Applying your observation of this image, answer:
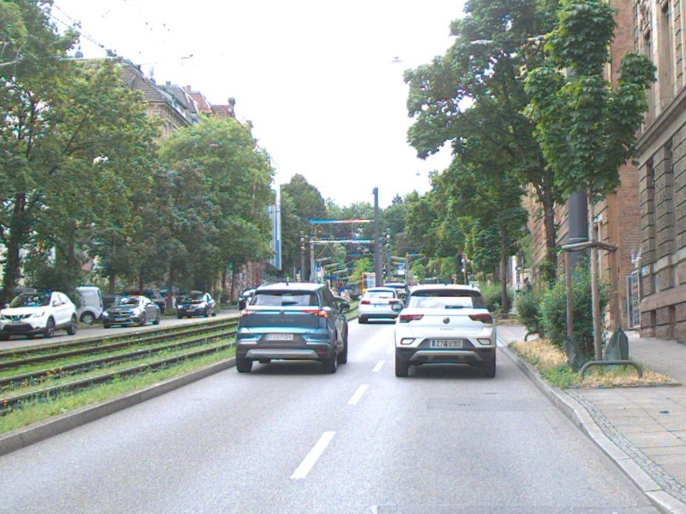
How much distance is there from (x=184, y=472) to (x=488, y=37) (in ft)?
57.2

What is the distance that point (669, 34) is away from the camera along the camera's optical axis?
26753 millimetres

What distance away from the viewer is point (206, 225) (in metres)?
76.3

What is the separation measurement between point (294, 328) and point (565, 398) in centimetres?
654

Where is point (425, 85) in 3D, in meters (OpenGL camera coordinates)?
(1.92, 3.78, -26.89)

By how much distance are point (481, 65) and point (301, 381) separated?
9.12m

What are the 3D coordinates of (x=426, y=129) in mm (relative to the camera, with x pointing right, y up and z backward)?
(1944, 2827, -26960)

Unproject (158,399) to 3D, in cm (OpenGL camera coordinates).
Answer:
(-247, -184, -1604)

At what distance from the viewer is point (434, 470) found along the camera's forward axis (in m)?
9.78

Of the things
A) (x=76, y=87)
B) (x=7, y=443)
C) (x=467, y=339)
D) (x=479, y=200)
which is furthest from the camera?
(x=76, y=87)

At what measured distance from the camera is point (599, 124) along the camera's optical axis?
17.8 metres

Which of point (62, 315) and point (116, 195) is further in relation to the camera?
point (116, 195)

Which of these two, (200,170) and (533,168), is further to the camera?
(200,170)

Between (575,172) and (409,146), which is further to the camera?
(409,146)

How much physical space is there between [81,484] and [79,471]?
2.65ft

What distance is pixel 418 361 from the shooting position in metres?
19.2

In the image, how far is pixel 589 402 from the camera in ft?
45.4

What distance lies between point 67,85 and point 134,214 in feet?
39.2

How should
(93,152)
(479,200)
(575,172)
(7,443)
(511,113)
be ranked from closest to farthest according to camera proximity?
(7,443)
(575,172)
(511,113)
(479,200)
(93,152)

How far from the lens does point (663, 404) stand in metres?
13.4

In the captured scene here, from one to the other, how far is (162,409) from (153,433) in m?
2.49

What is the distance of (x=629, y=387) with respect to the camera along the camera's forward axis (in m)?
15.4

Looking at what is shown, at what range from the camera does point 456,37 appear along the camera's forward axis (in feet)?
86.7
